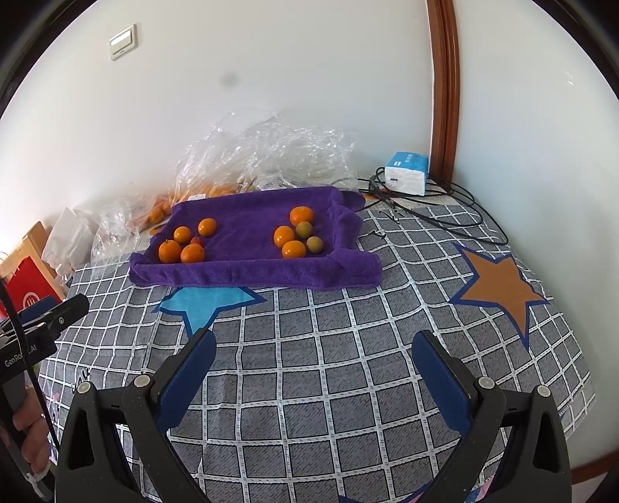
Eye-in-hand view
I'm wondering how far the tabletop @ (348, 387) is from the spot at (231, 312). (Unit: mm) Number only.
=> 170
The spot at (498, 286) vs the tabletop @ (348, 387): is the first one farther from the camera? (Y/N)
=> Y.
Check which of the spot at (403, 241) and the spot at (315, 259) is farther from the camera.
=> spot at (403, 241)
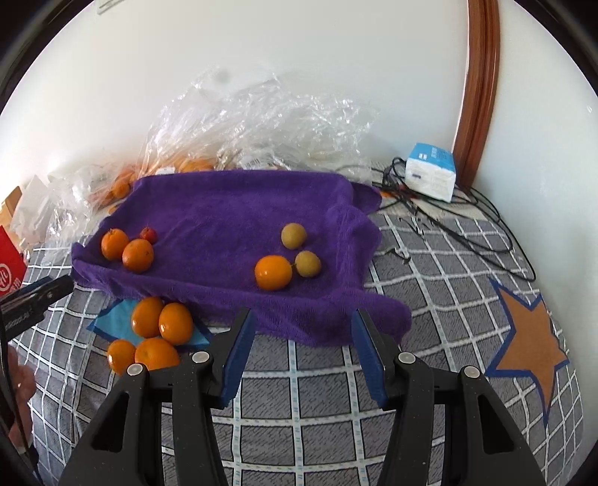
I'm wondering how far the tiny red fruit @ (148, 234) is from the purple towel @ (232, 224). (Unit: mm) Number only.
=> 111
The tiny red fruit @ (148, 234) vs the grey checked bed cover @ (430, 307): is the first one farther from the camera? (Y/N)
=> Y.
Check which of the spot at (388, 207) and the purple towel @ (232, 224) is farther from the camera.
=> spot at (388, 207)
